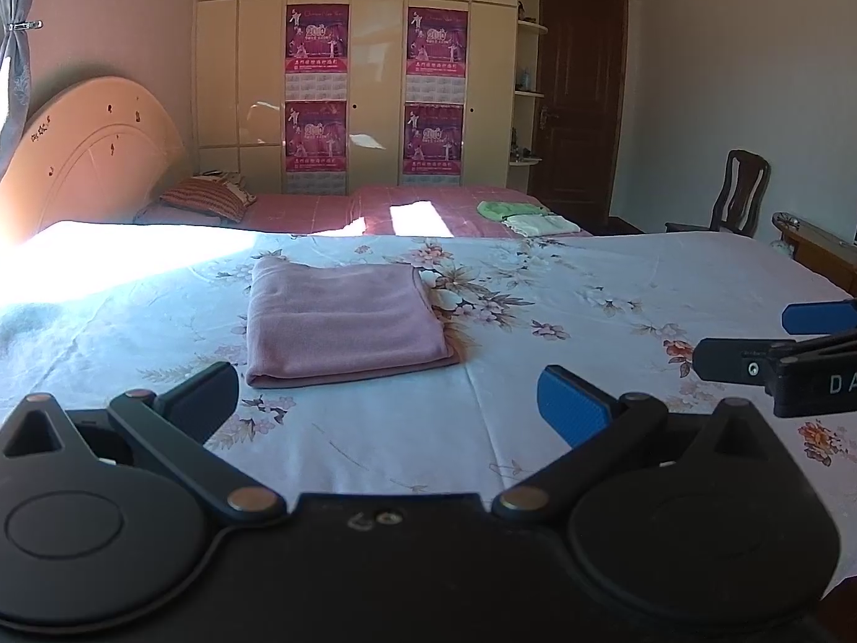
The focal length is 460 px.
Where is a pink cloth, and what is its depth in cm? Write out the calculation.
Pixel: (343, 321)
Edges: (247, 320), (433, 312)
Size in the image = sqrt((433 - 247)**2 + (320 - 312)**2) = 186 px
True size ~ 23.4 cm
Depth = focal length * true size / size in the image = 460 * 23.4 / 186 = 57.9 cm
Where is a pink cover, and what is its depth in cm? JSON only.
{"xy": [340, 210], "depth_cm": 217.5}
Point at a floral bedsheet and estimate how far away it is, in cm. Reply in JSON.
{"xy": [588, 309], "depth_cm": 66.4}
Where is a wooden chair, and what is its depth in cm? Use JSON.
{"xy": [739, 197], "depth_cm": 223.3}
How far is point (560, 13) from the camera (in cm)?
305.1
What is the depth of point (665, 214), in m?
3.08
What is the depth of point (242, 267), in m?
0.77
